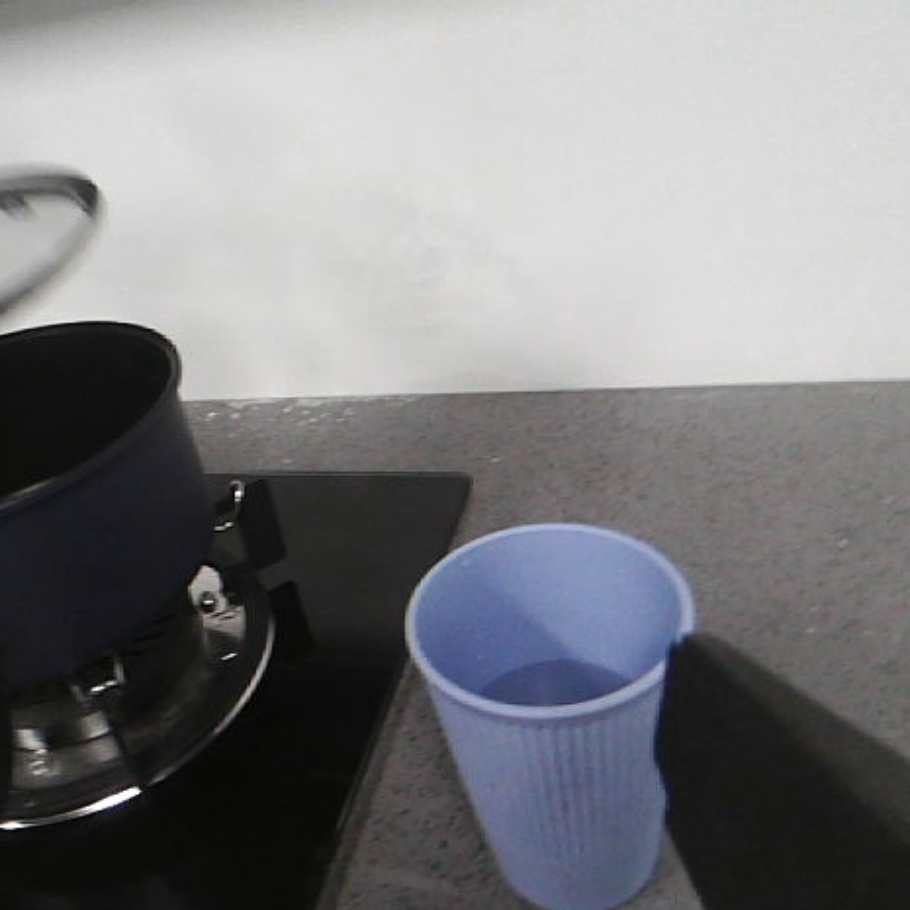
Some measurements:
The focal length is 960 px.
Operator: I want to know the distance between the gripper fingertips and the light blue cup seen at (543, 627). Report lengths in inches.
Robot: 8.5 inches.
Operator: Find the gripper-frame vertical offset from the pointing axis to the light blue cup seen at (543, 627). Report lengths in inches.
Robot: Down: 3.8 inches.
